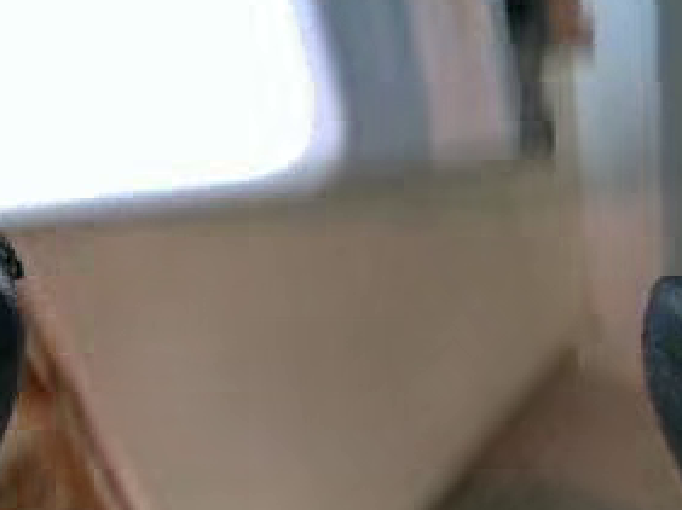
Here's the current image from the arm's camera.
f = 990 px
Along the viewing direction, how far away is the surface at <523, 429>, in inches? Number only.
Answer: 39.3
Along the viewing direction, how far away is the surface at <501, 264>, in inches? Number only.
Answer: 35.1
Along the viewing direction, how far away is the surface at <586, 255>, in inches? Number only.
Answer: 40.0
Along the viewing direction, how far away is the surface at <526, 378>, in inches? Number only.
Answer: 38.3
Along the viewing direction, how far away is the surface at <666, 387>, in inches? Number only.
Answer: 4.0
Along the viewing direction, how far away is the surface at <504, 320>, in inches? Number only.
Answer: 36.1
